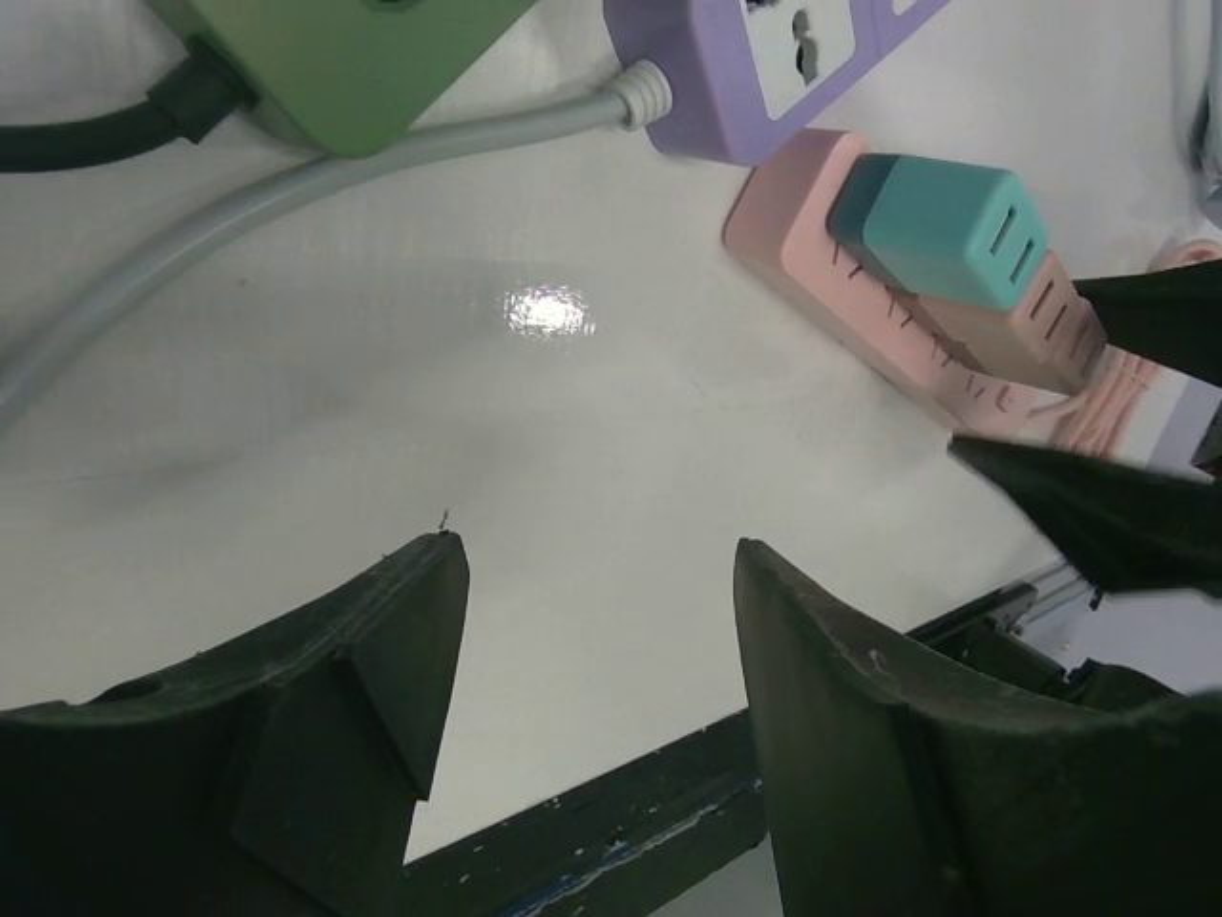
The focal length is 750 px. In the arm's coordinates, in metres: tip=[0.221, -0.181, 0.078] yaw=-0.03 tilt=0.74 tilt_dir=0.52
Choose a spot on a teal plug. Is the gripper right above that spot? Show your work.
Teal plug: at (957, 230)
Spot straight below the gripper: (438, 417)
Gap right in the image ≈ 0.116 m
Gap up in the image ≈ 0.046 m
Image right, in the arm's axes = (cos(yaw), sin(yaw)) = (cos(-0.03), sin(-0.03)) = (1.000, -0.030)
Image up, in the arm's axes = (-sin(yaw), cos(yaw)) = (0.030, 1.000)
Move = gap right · image right + gap up · image up = 0.116 · (1.000, -0.030) + 0.046 · (0.030, 1.000) = (0.117, 0.043) m
Target = tip + move = (0.221, -0.181) + (0.117, 0.043) = (0.338, -0.138) m
Distance to move = √(0.117² + 0.043²) = 0.125 m
Lined up (within 0.02 m)? 0.125 ≥ 0.02, so no
